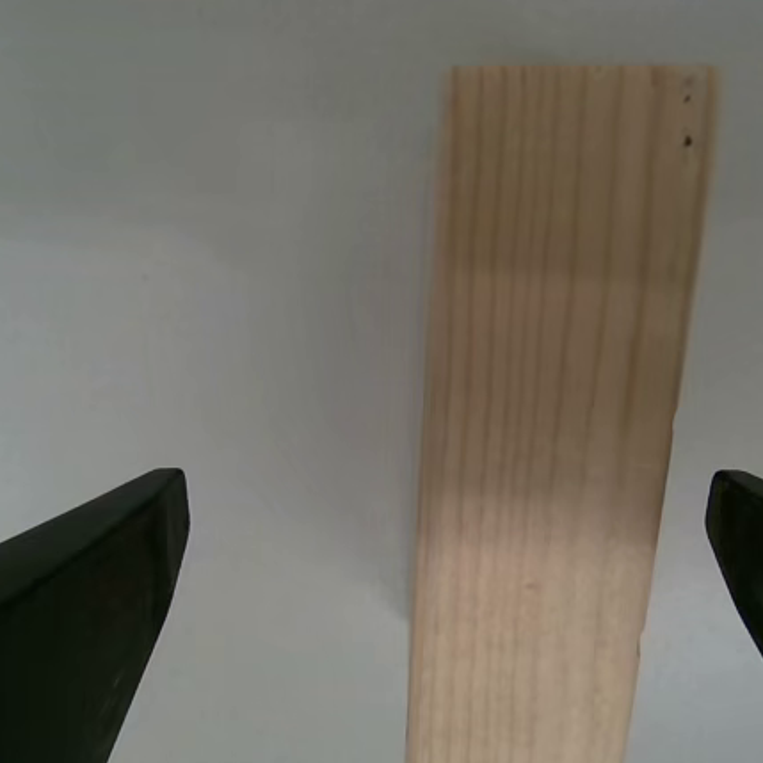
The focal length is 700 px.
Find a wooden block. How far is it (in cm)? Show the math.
Pixel: (573, 166)
Opposite edges: (424, 426), (669, 445)
Span in the image = √((669 - 424)² + (445 - 426)²) = 246 px
True span ≈ 3.7 cm
Depth = focal length · true span / span in the image = 700 · 3.7 / 246 = 10.5 cm
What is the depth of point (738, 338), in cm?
15.9
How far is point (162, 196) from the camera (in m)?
0.16
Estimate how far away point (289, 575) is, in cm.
18.0
